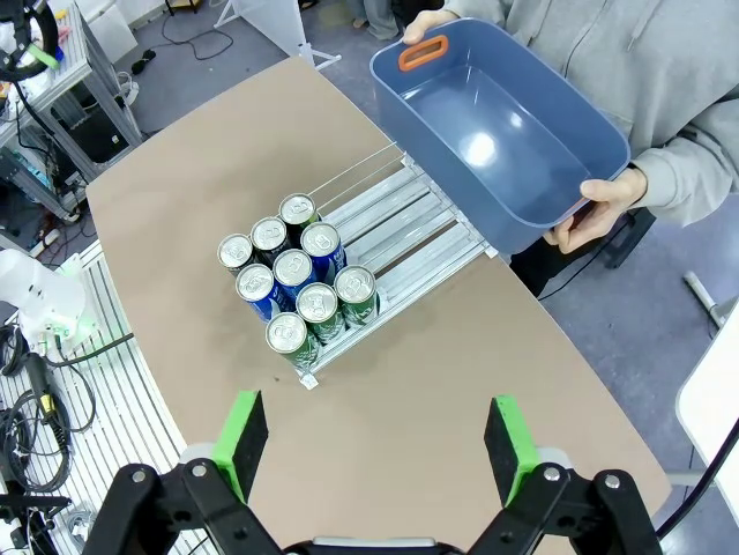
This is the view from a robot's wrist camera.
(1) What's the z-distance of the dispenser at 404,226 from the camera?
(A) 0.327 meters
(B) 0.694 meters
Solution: (B) 0.694 meters
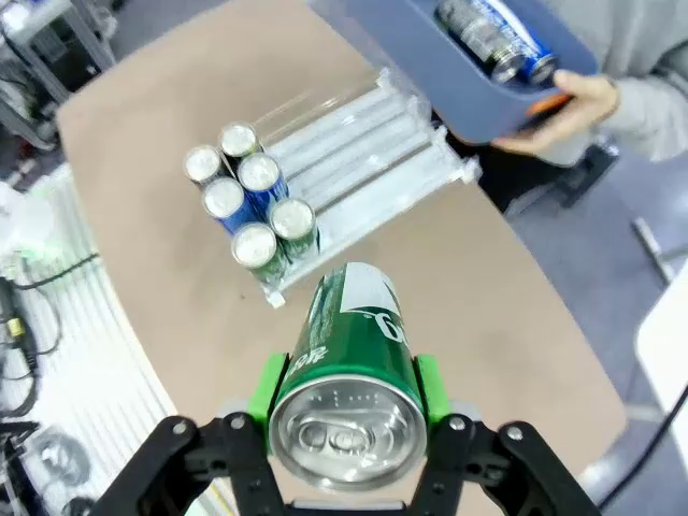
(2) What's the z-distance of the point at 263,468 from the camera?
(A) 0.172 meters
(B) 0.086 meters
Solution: (B) 0.086 meters
